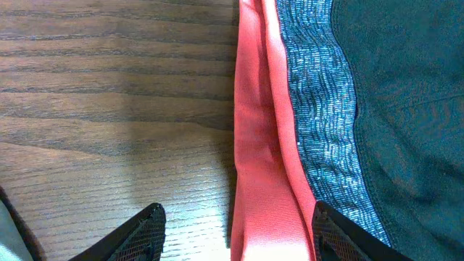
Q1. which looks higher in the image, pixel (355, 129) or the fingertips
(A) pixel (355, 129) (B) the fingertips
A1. A

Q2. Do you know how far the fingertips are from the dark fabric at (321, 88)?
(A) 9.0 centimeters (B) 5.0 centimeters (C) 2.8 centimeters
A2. A

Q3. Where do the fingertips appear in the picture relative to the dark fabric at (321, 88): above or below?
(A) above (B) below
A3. B

